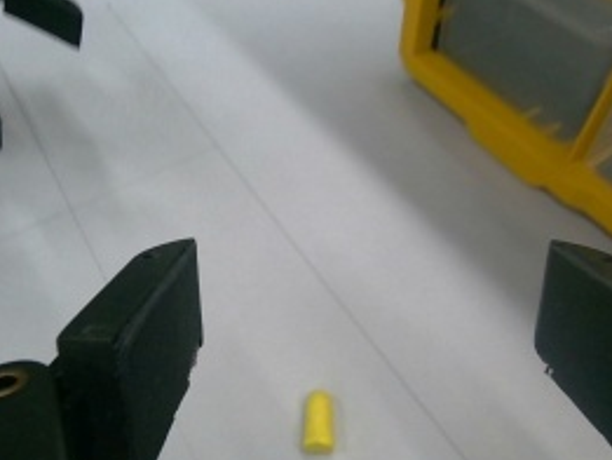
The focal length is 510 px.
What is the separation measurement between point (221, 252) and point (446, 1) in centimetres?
19.9

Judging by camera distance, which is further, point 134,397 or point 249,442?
point 249,442

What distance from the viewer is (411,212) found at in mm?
283

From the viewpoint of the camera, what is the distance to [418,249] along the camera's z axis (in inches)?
10.53

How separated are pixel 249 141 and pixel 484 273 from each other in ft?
0.53

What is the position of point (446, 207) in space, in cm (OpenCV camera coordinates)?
(7.9, -1.2, 28.4)

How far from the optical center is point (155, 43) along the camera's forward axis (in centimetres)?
38.7

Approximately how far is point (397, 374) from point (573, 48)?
177mm

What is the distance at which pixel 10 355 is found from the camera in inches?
9.38

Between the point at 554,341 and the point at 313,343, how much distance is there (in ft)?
0.51

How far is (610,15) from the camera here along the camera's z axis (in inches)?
8.38

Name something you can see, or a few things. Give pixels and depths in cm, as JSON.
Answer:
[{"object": "yellow plug", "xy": [320, 423], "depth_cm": 20.3}]

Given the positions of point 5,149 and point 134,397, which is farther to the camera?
point 5,149

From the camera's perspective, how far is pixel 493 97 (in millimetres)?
302

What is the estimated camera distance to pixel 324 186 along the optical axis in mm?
297

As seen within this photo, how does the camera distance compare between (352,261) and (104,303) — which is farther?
(352,261)

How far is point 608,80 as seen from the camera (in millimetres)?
231

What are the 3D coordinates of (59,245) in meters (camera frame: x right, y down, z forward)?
(-0.131, 0.008, 0.276)
